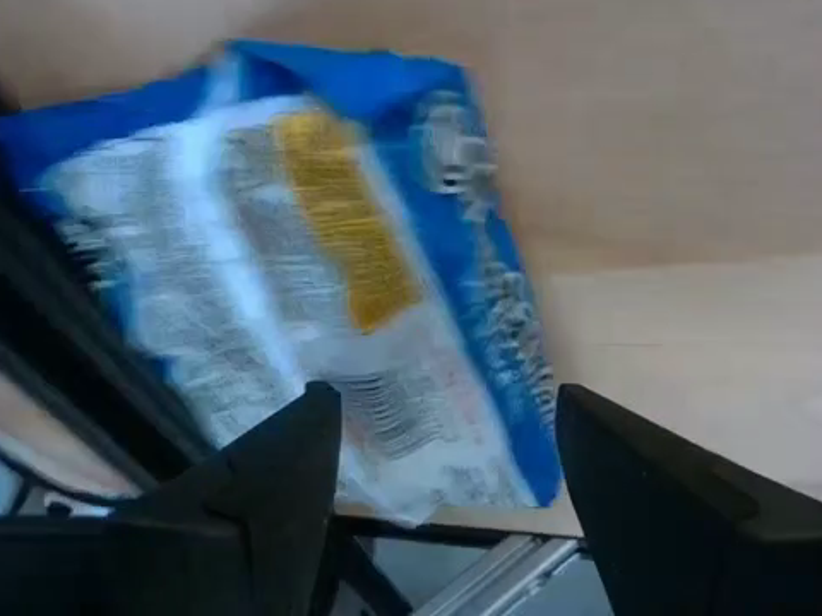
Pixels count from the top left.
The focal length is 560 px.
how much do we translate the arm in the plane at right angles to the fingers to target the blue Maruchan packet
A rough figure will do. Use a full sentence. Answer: To line the gripper up with the blue Maruchan packet, it should move 3 centimetres to the left and 4 centimetres up.
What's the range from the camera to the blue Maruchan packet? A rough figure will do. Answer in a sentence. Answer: The camera's distance to the blue Maruchan packet comes out to 9 centimetres.
